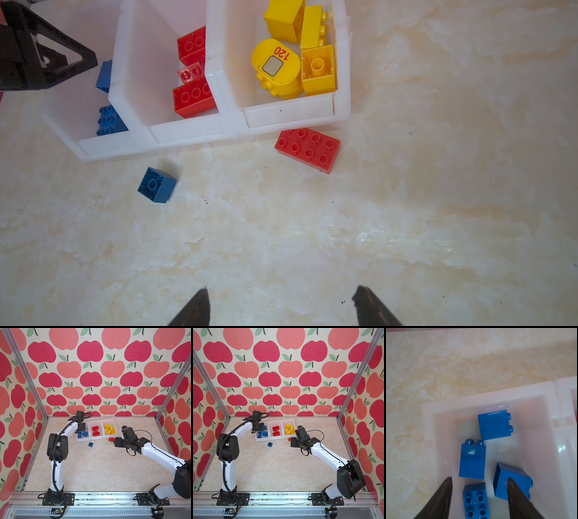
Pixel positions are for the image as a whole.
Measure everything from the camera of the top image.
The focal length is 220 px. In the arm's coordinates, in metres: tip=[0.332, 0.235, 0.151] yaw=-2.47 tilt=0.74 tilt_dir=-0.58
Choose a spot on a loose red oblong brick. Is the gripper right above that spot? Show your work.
Loose red oblong brick: pixel (308, 151)
Going straight down, the gripper lands at: (318, 264)
Gap right in the image ~ -0.004 m
Gap up in the image ~ 0.106 m
Image right, in the arm's axes = (cos(yaw), sin(yaw)) = (cos(-2.47), sin(-2.47)) = (-0.783, -0.622)
Image up, in the arm's axes = (-sin(yaw), cos(yaw)) = (0.622, -0.783)
Move = gap right * image right + gap up * image up = -0.004 * (-0.783, -0.622) + 0.106 * (0.622, -0.783) = (0.069, -0.081) m
Target = tip + move = (0.332, 0.235) + (0.069, -0.081) = (0.401, 0.154) m
Length of the move = sqrt(0.069**2 + (-0.081)**2) = 0.106 m
Lined up (within 0.02 m)? 0.106 >= 0.02, so no
